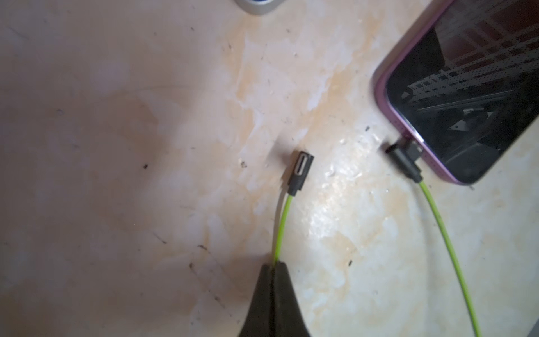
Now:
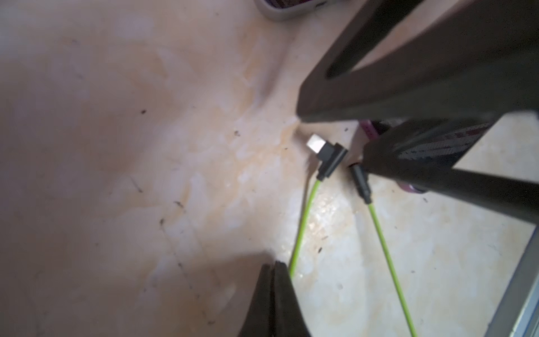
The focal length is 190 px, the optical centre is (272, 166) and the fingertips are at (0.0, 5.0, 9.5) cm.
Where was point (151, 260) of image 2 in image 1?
[190, 299]
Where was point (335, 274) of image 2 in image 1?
[369, 282]
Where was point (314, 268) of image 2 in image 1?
[346, 280]
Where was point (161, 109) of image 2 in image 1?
[161, 158]
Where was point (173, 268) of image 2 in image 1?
[211, 302]
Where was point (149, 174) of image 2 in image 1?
[168, 225]
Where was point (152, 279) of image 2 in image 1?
[195, 313]
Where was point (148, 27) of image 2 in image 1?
[123, 71]
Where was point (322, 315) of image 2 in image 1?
[358, 320]
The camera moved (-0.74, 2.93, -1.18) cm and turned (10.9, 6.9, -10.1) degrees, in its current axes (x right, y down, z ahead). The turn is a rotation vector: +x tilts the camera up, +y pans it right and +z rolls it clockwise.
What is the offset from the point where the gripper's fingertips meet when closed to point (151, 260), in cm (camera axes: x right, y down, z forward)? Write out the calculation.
Same point in image 1: (190, 299)
Lens distortion: small
With the camera's turn undone = (190, 299) rotated by (-10.9, -6.9, 10.1) degrees = (111, 352)
Shift in y = 352 - 260 = 92 px
Pixels from centre = 352 - 166 = 186 px
Depth = (focal length · move down - pixels from centre · move ahead) / shift = (190 · 2.93 - 186 · (-1.18)) / 92 = (556.7 - (-219.48)) / 92 = 776.18 / 92 = 8.4 cm
Right of the camera ≈ -5.4 cm
Down from the camera ≈ 3.9 cm
From the fingertips = (right, down, depth) - fingertips = (-5.4, 3.9, 8.4) - (0.0, 5.0, 9.5) = (-5.4, -1.1, -1.1) cm
Between the fingers? no
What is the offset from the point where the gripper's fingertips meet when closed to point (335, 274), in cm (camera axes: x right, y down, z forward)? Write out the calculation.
Same point in image 1: (369, 282)
Lens distortion: small
With the camera's turn undone = (369, 282) rotated by (-10.9, -6.9, 10.1) degrees = (327, 347)
Shift in y = 347 - 274 = 73 px
Pixels from centre = 347 - 166 = 181 px
Depth = (focal length · move down - pixels from centre · move ahead) / shift = (190 · 2.93 - 181 · (-1.18)) / 73 = (556.7 - (-213.58)) / 73 = 770.28 / 73 = 10.6 cm
Right of the camera ≈ 3.5 cm
Down from the camera ≈ 5.6 cm
From the fingertips = (right, down, depth) - fingertips = (3.5, 5.6, 10.6) - (0.0, 5.0, 9.5) = (3.5, 0.6, 1.1) cm
Between the fingers? maybe
